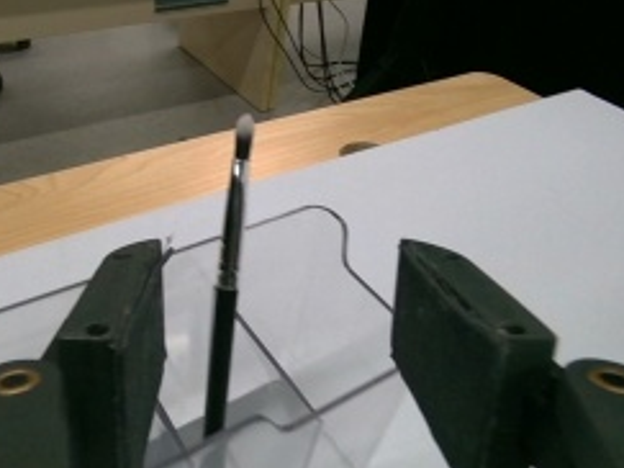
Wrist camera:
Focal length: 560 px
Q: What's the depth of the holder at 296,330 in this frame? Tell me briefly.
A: Roughly 21.8 cm from the viewpoint.
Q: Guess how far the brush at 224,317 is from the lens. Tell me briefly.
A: Depth: 17.2 cm.
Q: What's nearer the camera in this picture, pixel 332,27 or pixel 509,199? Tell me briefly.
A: pixel 509,199
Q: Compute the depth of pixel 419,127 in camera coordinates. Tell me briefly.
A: That's 51.9 cm.
